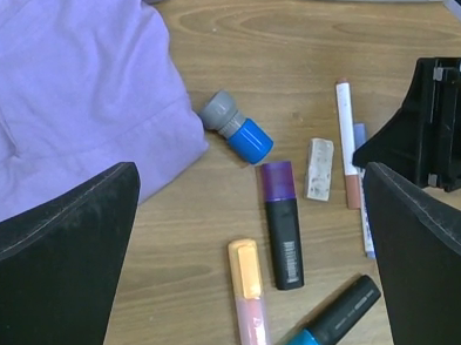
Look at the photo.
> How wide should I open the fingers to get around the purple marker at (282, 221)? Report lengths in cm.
2.6 cm
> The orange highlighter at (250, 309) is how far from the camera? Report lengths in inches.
14.1 in
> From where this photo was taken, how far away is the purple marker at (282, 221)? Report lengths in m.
0.382 m
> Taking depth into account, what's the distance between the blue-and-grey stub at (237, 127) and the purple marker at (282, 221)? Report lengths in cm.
8.6 cm
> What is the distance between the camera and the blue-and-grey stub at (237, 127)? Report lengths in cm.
37.5 cm
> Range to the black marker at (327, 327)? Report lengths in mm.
375 mm
